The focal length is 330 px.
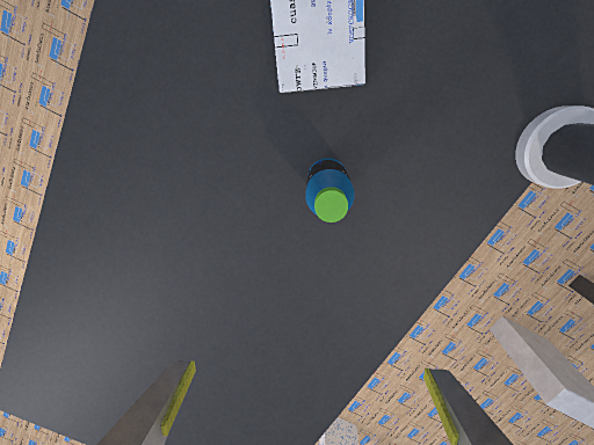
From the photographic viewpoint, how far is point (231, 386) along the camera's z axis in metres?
0.533

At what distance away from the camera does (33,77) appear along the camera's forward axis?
1274 millimetres

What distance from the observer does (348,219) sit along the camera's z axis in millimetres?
422

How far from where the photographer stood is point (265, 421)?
0.556 meters

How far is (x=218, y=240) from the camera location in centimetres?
44.3

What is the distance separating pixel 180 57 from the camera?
14.44 inches

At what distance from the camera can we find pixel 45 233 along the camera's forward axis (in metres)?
0.455

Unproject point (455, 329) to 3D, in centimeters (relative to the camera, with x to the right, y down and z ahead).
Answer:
(76.0, 51.5, 156.0)

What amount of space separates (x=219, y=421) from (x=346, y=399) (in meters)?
0.223

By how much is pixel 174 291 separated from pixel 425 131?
400mm

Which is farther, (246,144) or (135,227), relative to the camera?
(135,227)

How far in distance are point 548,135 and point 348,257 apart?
26.3 cm

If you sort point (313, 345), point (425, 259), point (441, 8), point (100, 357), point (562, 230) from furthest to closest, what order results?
point (562, 230) > point (100, 357) > point (313, 345) > point (425, 259) > point (441, 8)

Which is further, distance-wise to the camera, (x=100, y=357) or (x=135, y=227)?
(x=100, y=357)

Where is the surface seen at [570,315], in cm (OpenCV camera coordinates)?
(125.9, 43.0, 149.8)

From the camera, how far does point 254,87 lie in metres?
0.373

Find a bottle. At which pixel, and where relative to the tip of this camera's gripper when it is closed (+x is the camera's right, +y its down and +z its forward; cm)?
(330, 197), offset (2.5, -8.1, 15.8)

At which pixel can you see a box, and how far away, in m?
(319, 43), 0.332 m

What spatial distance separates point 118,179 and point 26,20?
1.303 meters
